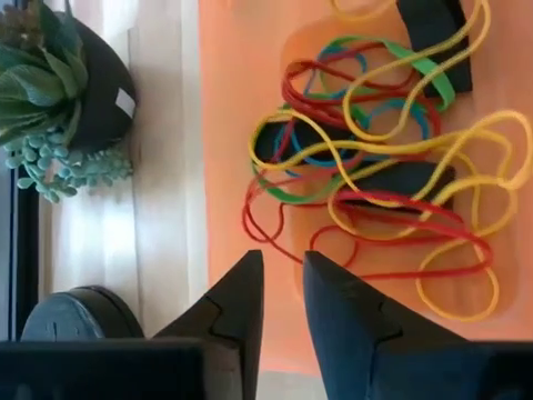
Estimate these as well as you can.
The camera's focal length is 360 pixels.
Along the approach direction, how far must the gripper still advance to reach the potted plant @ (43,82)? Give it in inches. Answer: 4.4in
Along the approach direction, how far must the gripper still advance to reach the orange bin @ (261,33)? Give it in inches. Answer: 6.1in
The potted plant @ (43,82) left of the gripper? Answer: yes
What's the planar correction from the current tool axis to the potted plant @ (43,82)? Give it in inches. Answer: left 4.9in, then up 2.0in
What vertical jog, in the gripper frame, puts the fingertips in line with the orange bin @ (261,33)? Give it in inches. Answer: up 3.1in
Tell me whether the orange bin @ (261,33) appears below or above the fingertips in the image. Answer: above
